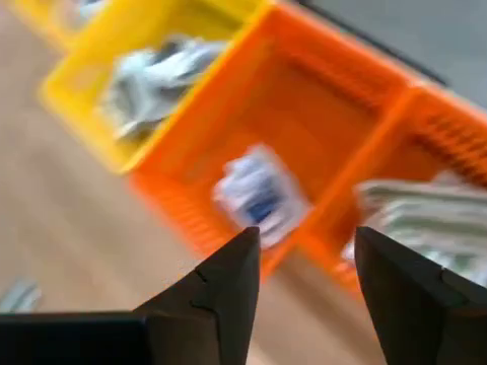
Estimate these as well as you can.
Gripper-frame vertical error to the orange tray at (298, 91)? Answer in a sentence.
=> It's 3.2 cm up.
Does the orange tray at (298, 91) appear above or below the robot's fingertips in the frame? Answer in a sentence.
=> The orange tray at (298, 91) appears above the robot's fingertips in the frame.
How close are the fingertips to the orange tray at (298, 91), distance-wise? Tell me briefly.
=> 17.2 cm away.
